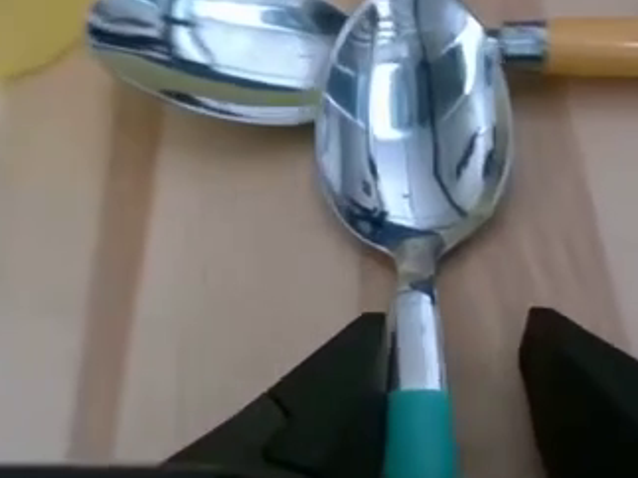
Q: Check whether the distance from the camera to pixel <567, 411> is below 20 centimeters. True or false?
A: True
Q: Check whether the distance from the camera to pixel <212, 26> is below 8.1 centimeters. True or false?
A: False
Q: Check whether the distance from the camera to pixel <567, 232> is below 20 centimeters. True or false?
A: True
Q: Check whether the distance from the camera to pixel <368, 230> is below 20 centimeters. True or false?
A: True
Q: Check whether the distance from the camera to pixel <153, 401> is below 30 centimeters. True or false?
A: True
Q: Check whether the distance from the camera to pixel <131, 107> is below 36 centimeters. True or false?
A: True
